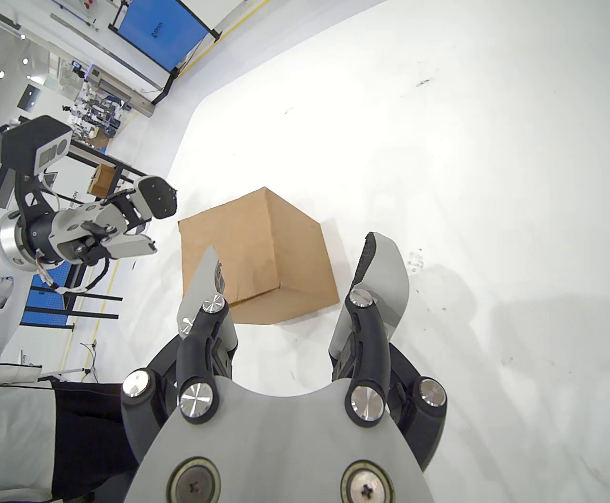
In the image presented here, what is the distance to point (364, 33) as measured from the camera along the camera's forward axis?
257 millimetres

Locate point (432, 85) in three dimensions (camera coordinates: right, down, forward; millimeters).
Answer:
(125, -146, 187)

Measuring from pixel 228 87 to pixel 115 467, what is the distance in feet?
3.289

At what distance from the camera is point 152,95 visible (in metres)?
3.598

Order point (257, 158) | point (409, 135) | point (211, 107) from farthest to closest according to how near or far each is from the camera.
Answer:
point (211, 107)
point (257, 158)
point (409, 135)

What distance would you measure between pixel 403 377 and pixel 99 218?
1.022ft

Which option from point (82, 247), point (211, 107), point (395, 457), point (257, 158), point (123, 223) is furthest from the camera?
point (211, 107)

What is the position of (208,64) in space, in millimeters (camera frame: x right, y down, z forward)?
(-991, -2276, 2688)

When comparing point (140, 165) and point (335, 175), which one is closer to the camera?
point (335, 175)

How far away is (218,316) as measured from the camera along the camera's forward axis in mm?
86

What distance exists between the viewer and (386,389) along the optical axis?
0.061 metres

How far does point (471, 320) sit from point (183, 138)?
0.655 metres

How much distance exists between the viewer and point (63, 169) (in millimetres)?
2788

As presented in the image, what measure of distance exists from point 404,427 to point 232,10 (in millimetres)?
3698

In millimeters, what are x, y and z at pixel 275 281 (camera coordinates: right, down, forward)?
(-9, 19, 137)

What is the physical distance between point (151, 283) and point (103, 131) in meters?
4.921

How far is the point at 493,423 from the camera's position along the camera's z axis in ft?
0.380

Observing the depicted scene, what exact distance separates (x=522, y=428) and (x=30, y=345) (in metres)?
4.427

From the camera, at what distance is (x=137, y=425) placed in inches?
2.44

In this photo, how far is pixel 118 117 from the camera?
378.3 cm

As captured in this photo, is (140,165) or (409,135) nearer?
(409,135)

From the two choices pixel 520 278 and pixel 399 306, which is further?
pixel 520 278

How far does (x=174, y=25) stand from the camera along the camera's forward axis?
269.1 cm
